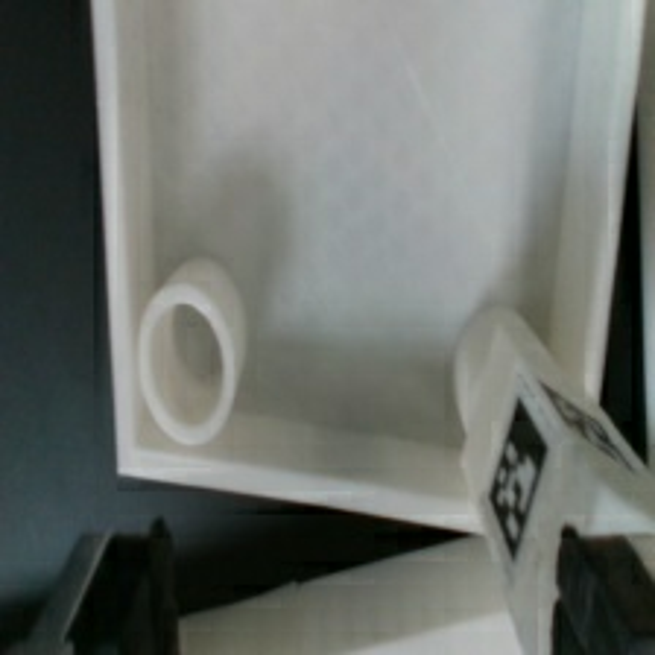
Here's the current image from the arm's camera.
Estimate how far from the lens pixel (492, 448) is. Looks like 5.5 in.
Estimate how far from the lens pixel (299, 399) is. Looks like 7.5 in.
Estimate how far from the lens pixel (27, 615) is. Looks like 8.3 in.
Estimate how far from the lens pixel (276, 375) is. Looks like 7.4 in.
Estimate how far from the lens pixel (305, 609) is. Looks like 7.6 in.
